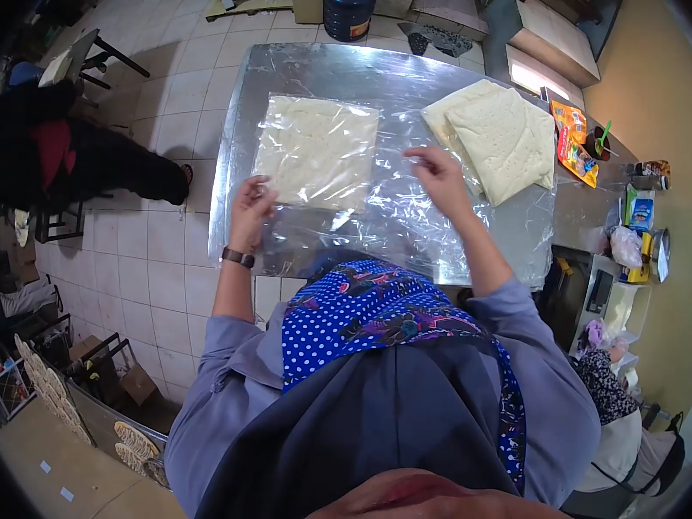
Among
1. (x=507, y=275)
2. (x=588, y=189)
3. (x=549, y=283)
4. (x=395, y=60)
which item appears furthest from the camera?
(x=549, y=283)

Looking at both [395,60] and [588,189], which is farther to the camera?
[588,189]

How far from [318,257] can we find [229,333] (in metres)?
0.265

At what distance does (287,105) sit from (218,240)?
1.156 ft

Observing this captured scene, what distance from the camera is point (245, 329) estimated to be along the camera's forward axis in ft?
1.310

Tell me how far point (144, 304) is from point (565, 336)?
2783 millimetres

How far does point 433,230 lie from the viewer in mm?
579

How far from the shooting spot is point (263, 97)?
513mm

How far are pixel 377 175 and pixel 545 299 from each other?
1.315 metres

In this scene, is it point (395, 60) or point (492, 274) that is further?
point (395, 60)

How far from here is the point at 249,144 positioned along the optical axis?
20.56 inches

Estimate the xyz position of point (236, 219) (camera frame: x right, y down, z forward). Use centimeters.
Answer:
(-18.4, -6.6, 41.4)

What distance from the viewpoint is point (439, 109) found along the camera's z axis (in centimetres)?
53.8

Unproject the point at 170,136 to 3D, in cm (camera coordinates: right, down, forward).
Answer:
(-107.0, -73.6, 121.8)

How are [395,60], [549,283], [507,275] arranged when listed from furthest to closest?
[549,283], [395,60], [507,275]

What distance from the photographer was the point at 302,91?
1.725ft

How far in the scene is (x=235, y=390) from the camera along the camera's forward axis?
0.214 meters

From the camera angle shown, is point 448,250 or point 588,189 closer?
point 448,250

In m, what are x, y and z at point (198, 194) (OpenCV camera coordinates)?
(-0.822, -0.360, 1.284)

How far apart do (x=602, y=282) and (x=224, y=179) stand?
133.7 cm

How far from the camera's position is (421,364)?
193 mm

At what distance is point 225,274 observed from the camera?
0.405 meters

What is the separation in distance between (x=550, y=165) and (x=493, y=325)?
50.1cm
